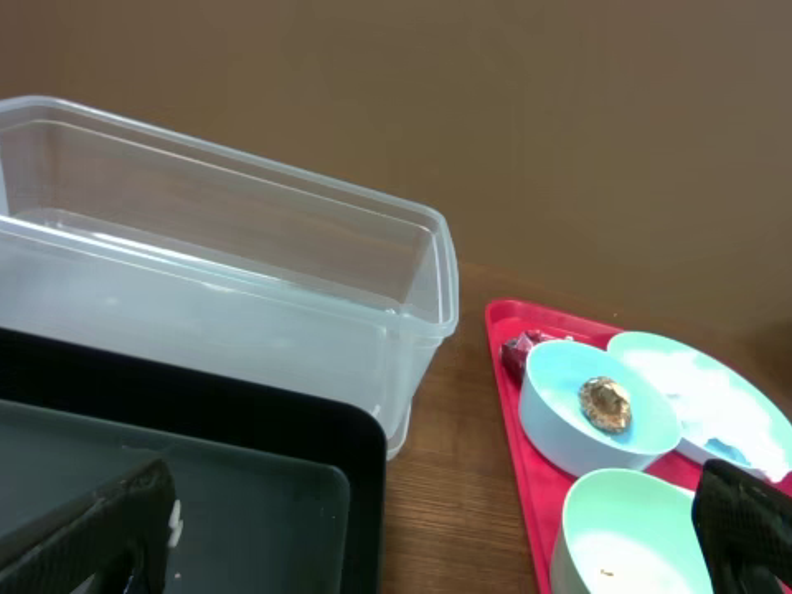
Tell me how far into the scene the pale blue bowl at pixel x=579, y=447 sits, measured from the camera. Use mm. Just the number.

349

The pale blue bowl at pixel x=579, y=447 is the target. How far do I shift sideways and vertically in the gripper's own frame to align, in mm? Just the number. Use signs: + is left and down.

(-92, 169)

